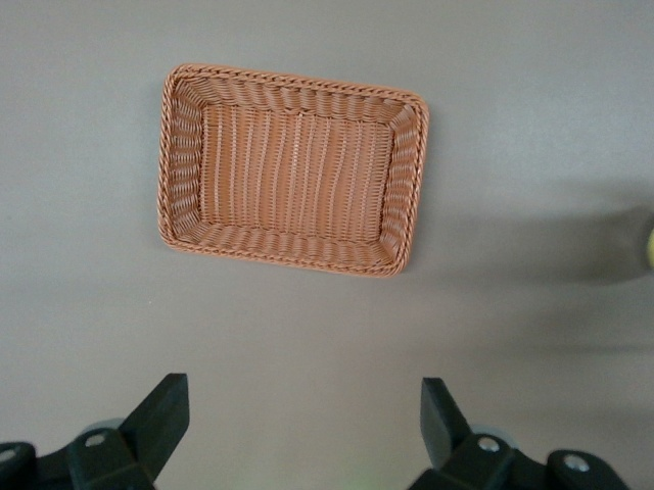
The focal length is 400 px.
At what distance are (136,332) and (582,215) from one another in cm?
71.0

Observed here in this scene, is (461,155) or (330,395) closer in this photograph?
(461,155)

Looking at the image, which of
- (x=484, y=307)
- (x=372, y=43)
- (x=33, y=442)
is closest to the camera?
(x=372, y=43)

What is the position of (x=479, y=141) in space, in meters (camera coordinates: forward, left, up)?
(0.566, -0.215, 0.155)

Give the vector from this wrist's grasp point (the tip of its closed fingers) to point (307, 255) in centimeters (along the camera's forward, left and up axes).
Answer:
(38.9, 2.2, 5.3)

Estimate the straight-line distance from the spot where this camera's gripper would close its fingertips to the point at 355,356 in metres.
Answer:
0.480

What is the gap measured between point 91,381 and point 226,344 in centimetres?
23.8

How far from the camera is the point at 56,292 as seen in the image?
0.621 meters

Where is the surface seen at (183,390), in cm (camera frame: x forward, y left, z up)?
(14.9, 5.5, -5.3)

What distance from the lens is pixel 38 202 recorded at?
59.6 cm

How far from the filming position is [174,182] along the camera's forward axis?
543 millimetres

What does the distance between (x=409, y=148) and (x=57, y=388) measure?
26.69 inches

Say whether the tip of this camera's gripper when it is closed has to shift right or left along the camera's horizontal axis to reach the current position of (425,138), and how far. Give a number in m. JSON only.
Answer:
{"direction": "right", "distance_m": 0.133}

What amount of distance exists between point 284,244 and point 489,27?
41.4cm

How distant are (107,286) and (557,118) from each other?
71.8 cm

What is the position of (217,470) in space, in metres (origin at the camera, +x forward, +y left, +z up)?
(0.671, 0.193, -0.377)

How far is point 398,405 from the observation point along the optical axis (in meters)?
0.642

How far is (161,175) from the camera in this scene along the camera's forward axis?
52.5 centimetres

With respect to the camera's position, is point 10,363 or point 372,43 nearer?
point 372,43

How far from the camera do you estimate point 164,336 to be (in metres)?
0.631

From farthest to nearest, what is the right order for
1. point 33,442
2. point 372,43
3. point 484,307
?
point 33,442, point 484,307, point 372,43

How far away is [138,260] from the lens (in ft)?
2.000

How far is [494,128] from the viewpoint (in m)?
0.563

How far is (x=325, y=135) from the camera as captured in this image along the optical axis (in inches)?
22.29

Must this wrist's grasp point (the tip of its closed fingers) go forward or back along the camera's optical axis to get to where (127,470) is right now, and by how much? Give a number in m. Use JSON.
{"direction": "back", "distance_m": 0.073}

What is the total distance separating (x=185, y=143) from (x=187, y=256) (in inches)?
6.69

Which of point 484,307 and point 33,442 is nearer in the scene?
point 484,307
